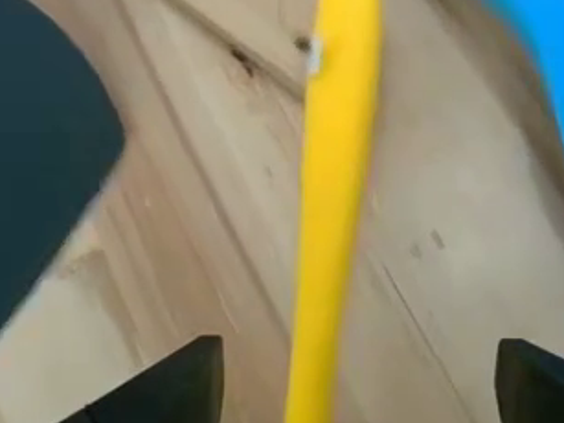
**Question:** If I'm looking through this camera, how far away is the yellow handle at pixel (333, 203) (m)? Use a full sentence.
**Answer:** The yellow handle at pixel (333, 203) is at a depth of 0.139 meters.

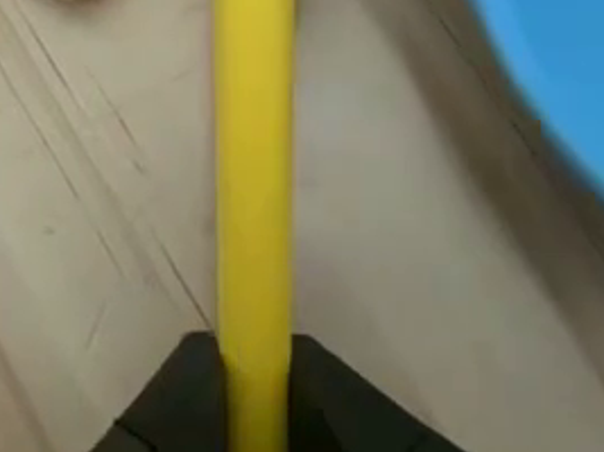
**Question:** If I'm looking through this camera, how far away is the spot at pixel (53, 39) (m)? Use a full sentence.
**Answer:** The spot at pixel (53, 39) is at a depth of 0.112 meters.

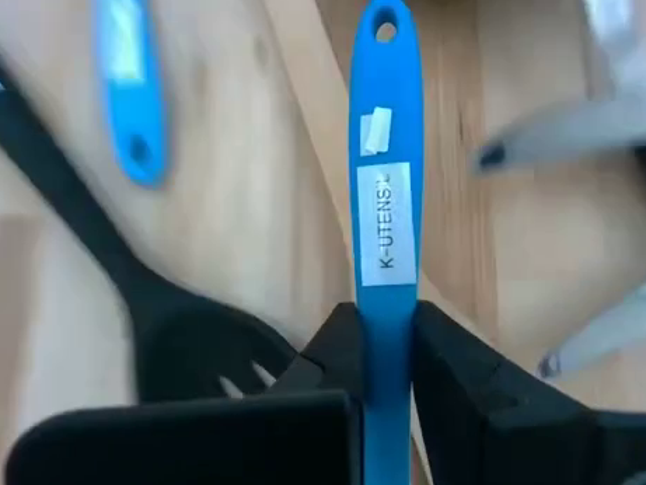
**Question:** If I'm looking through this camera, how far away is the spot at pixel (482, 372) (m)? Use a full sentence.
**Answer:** The spot at pixel (482, 372) is at a depth of 0.068 meters.

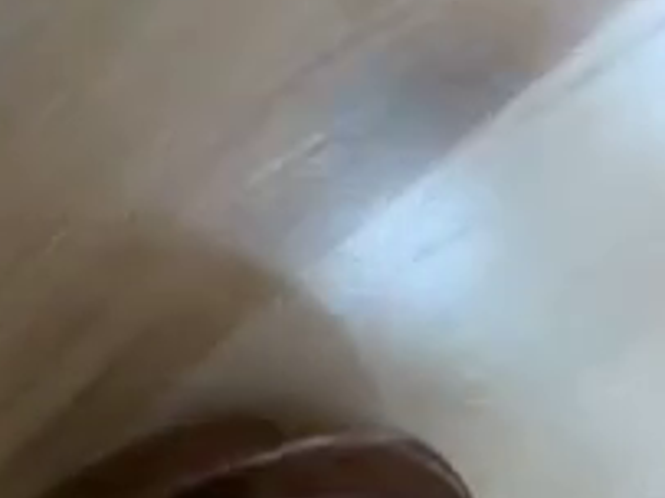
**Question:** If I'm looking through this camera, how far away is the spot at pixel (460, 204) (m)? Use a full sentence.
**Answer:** The spot at pixel (460, 204) is at a depth of 0.096 meters.

